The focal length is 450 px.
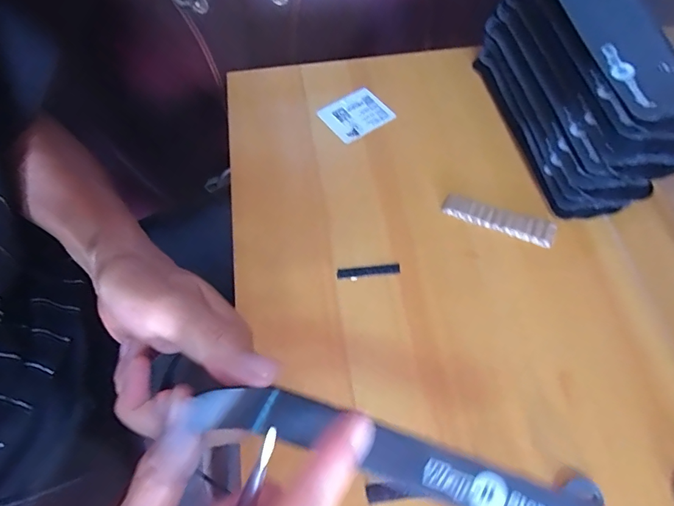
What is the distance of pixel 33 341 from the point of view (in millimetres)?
321

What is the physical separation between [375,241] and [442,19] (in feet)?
1.225

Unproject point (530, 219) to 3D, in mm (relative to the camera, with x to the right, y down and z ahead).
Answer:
(152, -26, 353)

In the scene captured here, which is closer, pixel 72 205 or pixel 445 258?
pixel 72 205

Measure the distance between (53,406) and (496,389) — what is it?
31.5cm

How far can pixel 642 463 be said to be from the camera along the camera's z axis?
0.269m

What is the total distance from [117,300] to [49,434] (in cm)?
20.6

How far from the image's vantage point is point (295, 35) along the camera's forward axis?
591mm

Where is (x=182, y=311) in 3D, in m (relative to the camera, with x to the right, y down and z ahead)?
(-0.068, 0.026, 0.197)

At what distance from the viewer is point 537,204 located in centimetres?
36.4

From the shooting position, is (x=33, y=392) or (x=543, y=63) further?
(x=543, y=63)

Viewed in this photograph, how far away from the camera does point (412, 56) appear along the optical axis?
464mm

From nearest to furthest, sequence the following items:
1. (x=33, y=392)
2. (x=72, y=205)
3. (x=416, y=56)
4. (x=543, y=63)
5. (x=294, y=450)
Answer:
(x=294, y=450) < (x=72, y=205) < (x=33, y=392) < (x=543, y=63) < (x=416, y=56)

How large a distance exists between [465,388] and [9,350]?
30.7 centimetres

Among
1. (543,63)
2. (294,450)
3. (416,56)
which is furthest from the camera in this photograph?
(416,56)

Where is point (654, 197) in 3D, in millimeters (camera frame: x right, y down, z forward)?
(252, -44, 356)

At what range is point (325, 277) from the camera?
1.097ft

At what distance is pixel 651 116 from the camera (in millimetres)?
272

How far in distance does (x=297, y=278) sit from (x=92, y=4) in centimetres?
42.1

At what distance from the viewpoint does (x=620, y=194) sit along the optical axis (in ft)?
1.111

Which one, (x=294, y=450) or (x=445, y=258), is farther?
(x=445, y=258)

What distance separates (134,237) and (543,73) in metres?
0.334

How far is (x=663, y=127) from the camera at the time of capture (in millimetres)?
280
